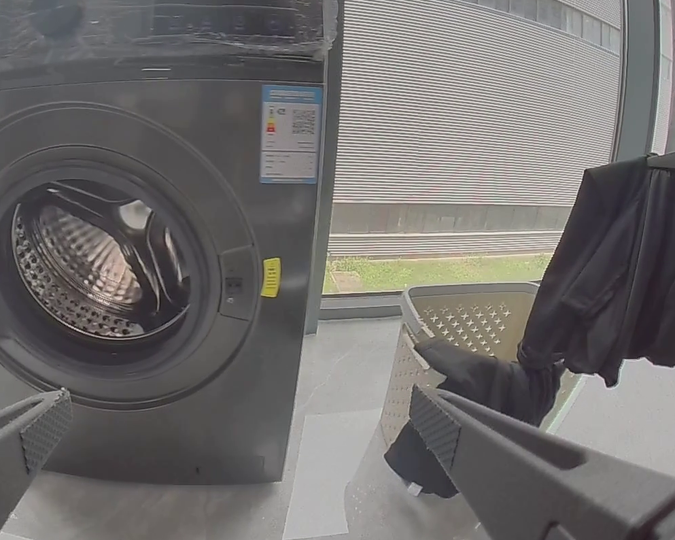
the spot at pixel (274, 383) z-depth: 21 inches
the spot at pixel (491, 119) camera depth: 45 inches
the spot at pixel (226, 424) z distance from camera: 21 inches
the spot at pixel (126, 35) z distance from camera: 10 inches
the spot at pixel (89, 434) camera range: 19 inches
